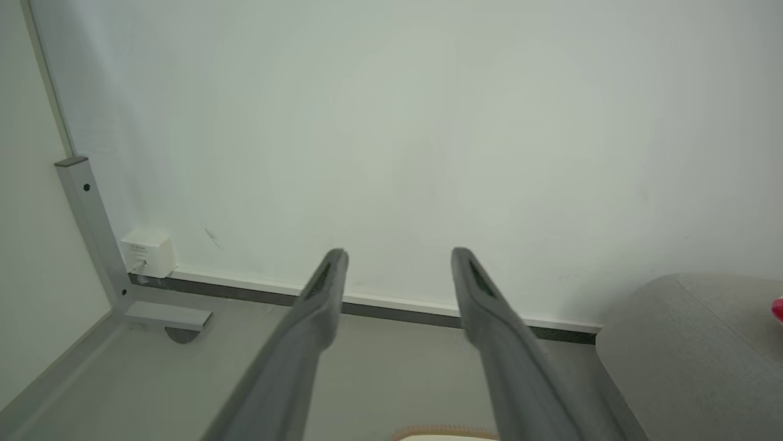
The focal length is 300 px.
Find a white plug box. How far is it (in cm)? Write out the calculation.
Position in the image: (148, 247)
Endpoints: (148, 229), (148, 275)
Size in pixels = 275 − 229 = 46 px
Real size ≈ 10.6 cm
Distance = focal length × real size / size in pixels = 300 × 10.6 / 46 = 69.1 cm
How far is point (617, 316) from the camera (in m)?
0.606
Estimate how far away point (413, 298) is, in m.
0.752
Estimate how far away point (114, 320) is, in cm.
58.1
